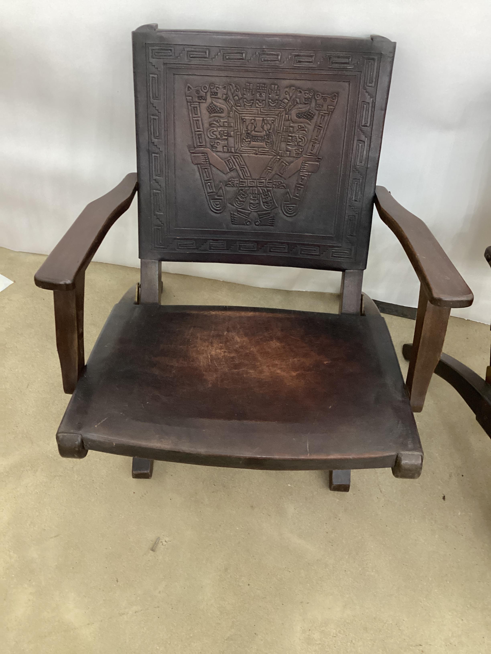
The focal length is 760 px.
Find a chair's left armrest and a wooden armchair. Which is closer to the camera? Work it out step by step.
Chair's left armrest: at (432, 290), depth ≈ 109.3 cm
Wooden armchair: at (251, 205), depth ≈ 139.9 cm
Compare the depths: 109.3 < 139.9
Closer to the camera: chair's left armrest
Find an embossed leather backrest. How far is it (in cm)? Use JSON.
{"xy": [258, 146], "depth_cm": 136.8}
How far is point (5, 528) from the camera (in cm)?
136.0
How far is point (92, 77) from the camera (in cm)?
167.4
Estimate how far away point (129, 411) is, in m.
1.160
